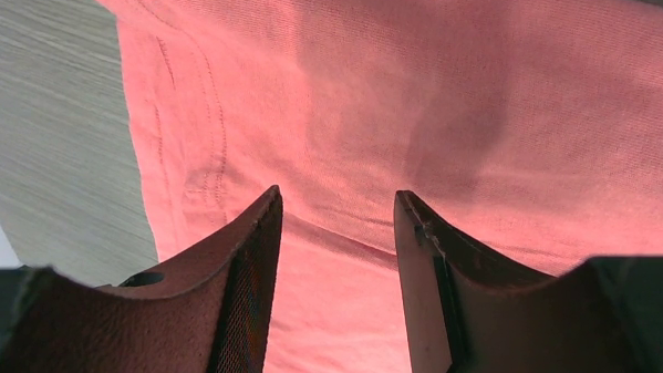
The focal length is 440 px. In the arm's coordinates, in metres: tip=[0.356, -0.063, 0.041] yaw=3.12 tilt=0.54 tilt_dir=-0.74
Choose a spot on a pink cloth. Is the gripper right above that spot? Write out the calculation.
Pink cloth: pixel (345, 79)
Going straight down, the gripper lands at: (366, 163)
Error right in the picture ≈ -0.007 m
Error up in the picture ≈ 0.036 m
Picture right, in the arm's axes = (cos(yaw), sin(yaw)) = (cos(3.12), sin(3.12)) = (-1.000, 0.022)
Picture up, in the arm's axes = (-sin(yaw), cos(yaw)) = (-0.022, -1.000)
Move = error right · picture right + error up · picture up = -0.007 · (-1.000, 0.022) + 0.036 · (-0.022, -1.000) = (0.006, -0.036) m
Goal = tip + move = (0.356, -0.063) + (0.006, -0.036) = (0.362, -0.099) m
Length of the move = √(0.006² + (-0.036)²) = 0.036 m
Lined up (within 0.02 m)? 0.036 ≥ 0.02, so no
